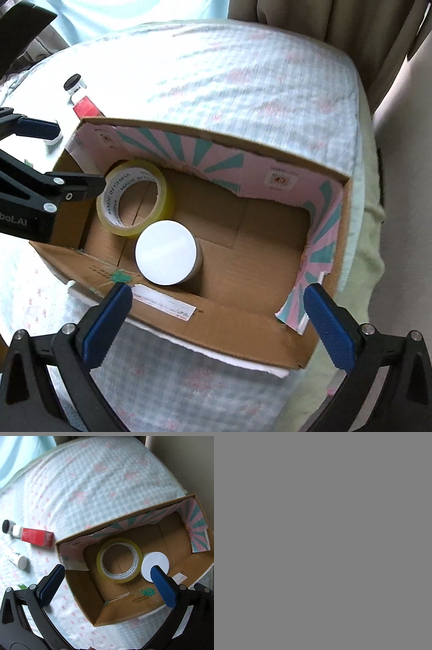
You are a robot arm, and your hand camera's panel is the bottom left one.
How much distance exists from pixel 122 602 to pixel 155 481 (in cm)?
39.5

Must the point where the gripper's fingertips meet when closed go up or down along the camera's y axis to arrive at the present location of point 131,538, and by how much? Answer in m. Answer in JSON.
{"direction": "up", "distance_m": 0.040}

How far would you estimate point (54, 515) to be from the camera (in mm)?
281

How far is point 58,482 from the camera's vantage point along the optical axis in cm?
29.5

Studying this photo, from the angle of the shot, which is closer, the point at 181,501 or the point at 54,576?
the point at 54,576

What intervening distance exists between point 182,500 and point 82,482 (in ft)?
0.99

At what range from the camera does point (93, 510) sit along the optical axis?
0.911 ft

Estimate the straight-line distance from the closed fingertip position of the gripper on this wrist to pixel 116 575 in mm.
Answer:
109

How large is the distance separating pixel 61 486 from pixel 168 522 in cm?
37.7

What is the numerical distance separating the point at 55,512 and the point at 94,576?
0.751ft

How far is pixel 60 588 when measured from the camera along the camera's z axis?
10.05 inches

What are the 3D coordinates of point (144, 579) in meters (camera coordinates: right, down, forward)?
(0.097, 0.095, 0.238)

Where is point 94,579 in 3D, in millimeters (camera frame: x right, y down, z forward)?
(-32, 94, 247)

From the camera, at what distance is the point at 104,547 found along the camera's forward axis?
211mm

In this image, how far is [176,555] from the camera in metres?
0.25

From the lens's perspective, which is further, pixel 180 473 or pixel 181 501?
pixel 180 473

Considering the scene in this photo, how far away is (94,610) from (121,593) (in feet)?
0.30

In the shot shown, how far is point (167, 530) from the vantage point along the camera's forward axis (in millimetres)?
258

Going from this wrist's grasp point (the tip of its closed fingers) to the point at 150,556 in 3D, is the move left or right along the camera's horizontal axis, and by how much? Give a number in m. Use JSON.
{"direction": "right", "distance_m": 0.092}

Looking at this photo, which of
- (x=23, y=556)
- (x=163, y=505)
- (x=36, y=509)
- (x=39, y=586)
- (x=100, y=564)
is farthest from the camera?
(x=36, y=509)

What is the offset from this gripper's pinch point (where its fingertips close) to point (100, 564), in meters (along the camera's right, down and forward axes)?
(-0.014, 0.016, 0.081)

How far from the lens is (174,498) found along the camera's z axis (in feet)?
0.90

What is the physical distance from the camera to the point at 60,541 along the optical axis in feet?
0.52

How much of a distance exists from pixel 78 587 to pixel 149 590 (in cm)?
15.8

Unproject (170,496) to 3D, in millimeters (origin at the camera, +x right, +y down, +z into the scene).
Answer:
(220, -160, 275)

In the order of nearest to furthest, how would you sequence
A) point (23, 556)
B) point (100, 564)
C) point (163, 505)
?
1. point (163, 505)
2. point (100, 564)
3. point (23, 556)

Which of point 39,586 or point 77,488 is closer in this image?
point 39,586
